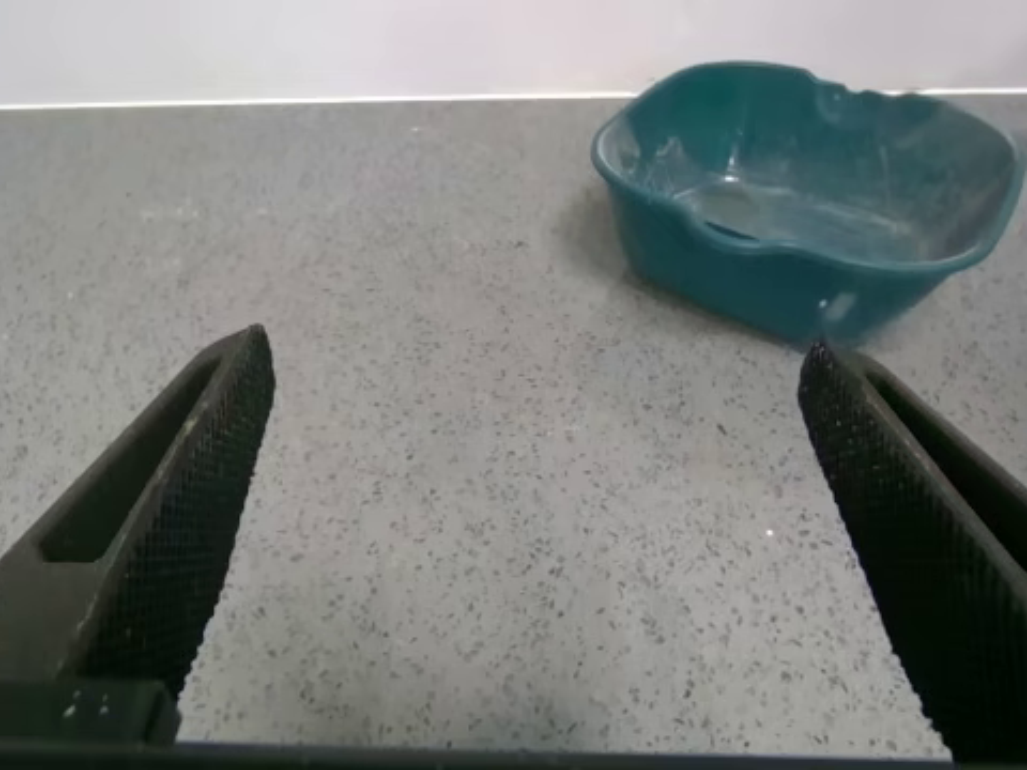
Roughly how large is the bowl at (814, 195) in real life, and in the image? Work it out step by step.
True size: about 19.0 cm
Edge pixels: (593, 162), (991, 248)
Size in the image = sqrt((991 - 593)^2 + (248 - 162)^2) = 407 px
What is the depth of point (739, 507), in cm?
31.0
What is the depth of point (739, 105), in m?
0.47
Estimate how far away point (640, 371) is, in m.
0.37
